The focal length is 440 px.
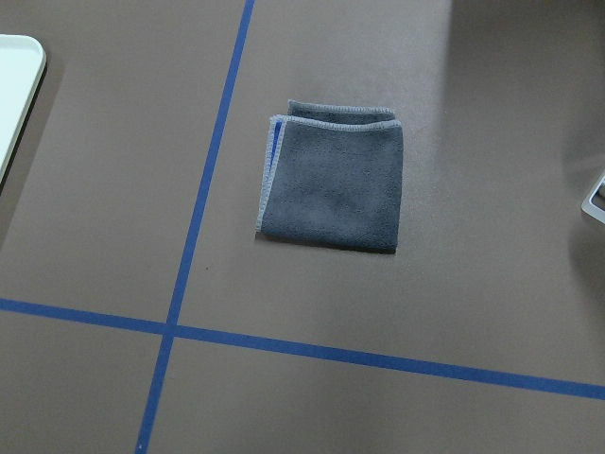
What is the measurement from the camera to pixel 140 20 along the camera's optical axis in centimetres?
48.7

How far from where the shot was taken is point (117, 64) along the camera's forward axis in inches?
18.55

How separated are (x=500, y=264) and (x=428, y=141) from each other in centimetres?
12.8

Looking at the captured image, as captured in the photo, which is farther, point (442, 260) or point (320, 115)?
point (320, 115)

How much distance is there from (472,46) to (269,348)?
0.350 metres

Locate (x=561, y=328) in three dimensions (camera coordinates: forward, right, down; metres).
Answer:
(0.347, 0.206, 0.082)

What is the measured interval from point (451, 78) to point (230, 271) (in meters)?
0.282

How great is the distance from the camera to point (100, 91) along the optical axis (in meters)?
0.462

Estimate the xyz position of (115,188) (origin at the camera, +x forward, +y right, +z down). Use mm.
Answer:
(424, -182, -36)

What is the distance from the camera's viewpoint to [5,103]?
0.466m

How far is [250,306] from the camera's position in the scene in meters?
0.376

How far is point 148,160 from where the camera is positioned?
431 millimetres

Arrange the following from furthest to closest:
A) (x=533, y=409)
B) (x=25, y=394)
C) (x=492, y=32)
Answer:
(x=492, y=32) > (x=25, y=394) > (x=533, y=409)

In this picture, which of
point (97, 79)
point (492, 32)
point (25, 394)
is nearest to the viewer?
point (25, 394)

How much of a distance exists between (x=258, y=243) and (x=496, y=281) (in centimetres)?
20.6

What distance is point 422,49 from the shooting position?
1.445ft

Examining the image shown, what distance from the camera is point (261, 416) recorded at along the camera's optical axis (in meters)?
0.348

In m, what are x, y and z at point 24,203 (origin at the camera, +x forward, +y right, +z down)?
(0.429, -0.275, -0.021)

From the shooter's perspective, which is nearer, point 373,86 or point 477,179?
point 477,179

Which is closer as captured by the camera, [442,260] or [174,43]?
[442,260]

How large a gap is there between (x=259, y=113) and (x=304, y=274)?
6.67 inches

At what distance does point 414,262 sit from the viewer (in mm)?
375

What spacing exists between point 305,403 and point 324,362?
35mm
